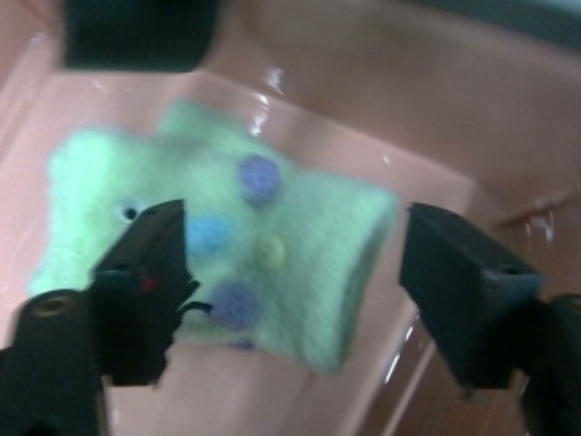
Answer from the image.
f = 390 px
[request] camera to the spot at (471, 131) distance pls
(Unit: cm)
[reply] 12.9cm
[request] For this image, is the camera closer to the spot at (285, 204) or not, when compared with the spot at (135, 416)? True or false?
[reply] true
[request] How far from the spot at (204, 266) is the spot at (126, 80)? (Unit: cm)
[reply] 12.6cm
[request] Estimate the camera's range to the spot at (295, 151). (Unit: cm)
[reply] 16.8cm
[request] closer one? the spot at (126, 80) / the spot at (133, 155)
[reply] the spot at (133, 155)
